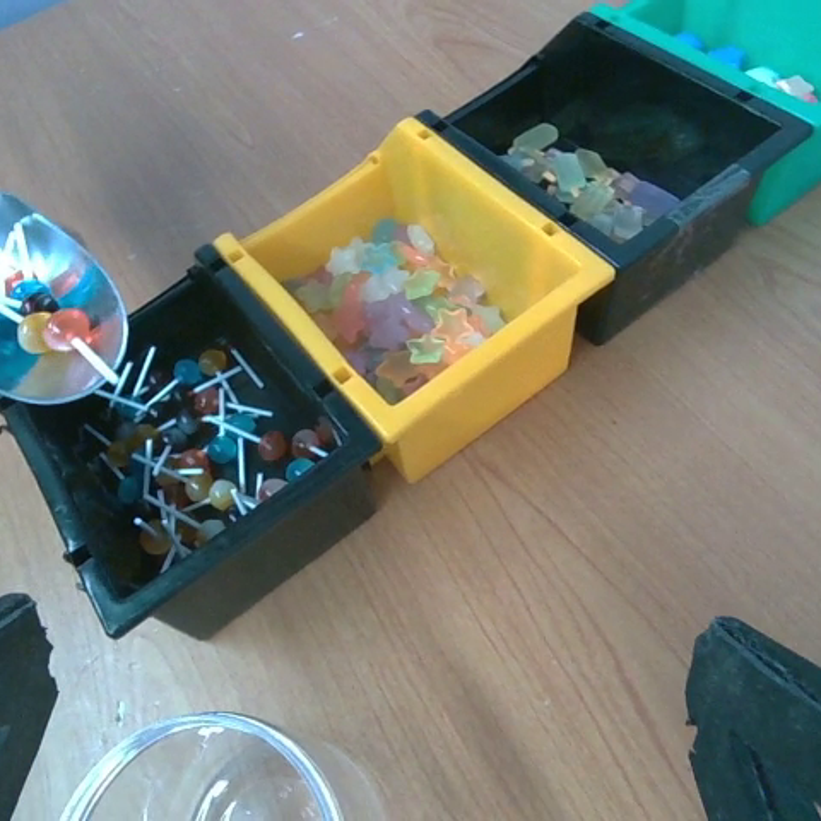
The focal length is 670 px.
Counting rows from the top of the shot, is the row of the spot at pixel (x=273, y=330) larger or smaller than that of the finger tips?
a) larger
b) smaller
b)
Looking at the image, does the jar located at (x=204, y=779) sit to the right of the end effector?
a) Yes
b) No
b)
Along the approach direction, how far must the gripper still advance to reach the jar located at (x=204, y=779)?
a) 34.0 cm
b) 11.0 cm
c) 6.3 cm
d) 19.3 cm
b)
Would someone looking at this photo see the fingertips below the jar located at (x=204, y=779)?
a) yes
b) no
b)
